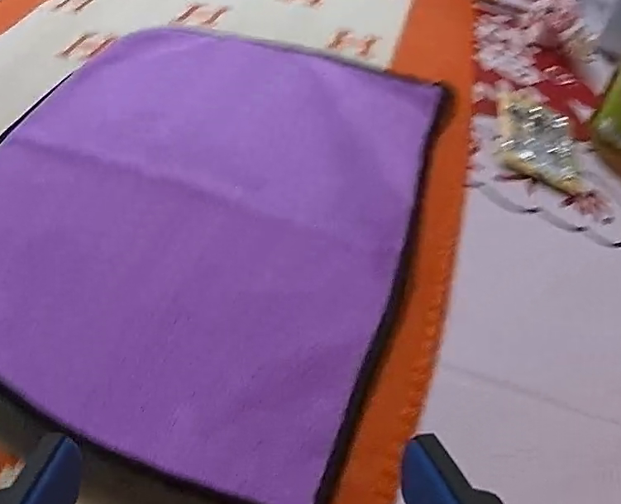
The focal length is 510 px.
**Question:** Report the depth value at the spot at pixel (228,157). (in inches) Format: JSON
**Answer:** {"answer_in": 12.5}

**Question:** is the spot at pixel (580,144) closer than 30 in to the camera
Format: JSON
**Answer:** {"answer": true}

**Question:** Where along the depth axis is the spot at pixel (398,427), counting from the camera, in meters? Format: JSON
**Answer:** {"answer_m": 0.230}

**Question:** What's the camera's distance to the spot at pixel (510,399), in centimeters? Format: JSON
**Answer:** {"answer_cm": 24.8}

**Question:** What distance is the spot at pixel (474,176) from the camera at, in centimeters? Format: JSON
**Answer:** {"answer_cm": 35.1}

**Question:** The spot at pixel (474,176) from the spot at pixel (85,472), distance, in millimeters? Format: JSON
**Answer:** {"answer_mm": 309}

